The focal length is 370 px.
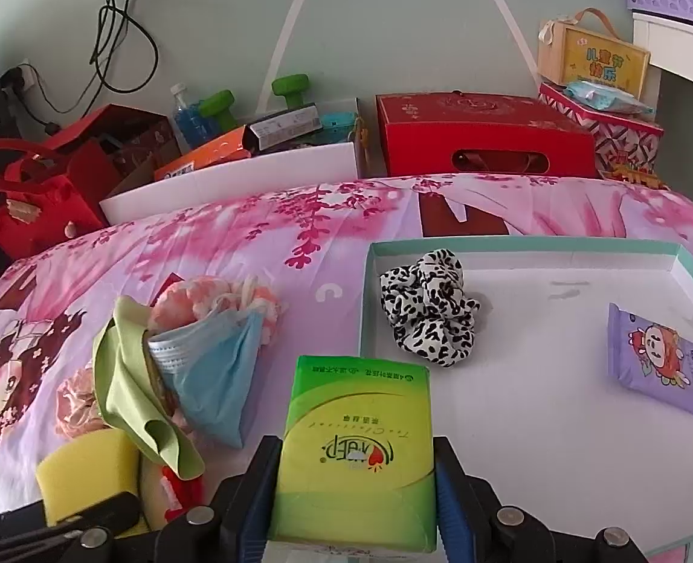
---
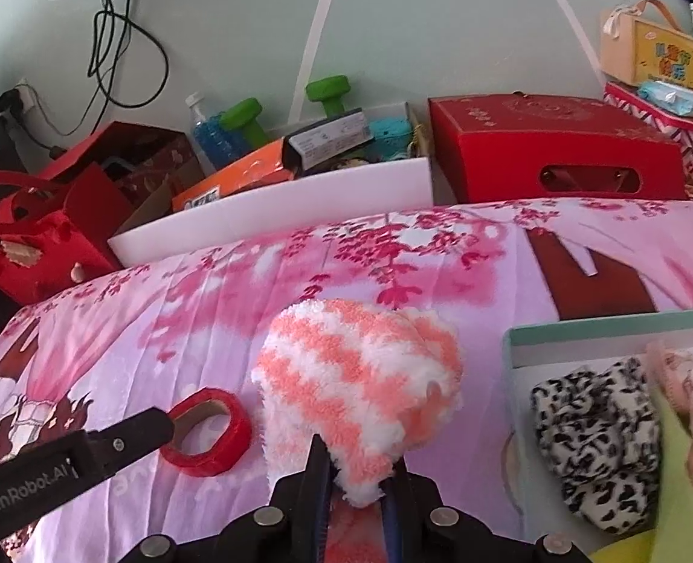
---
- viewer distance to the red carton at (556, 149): 362 millimetres
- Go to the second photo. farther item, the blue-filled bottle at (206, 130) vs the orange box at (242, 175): the blue-filled bottle
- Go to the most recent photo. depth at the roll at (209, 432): 195 millimetres
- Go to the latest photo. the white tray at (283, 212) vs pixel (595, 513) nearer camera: pixel (595, 513)
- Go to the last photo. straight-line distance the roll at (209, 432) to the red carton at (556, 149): 438 millimetres
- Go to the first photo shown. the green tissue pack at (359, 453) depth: 96 millimetres
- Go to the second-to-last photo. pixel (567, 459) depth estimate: 153 millimetres
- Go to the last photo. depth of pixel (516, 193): 385 millimetres
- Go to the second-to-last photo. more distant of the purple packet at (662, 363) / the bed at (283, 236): the bed
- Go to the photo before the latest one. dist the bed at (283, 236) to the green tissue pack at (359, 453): 286 millimetres
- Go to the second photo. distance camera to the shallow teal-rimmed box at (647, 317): 152 millimetres
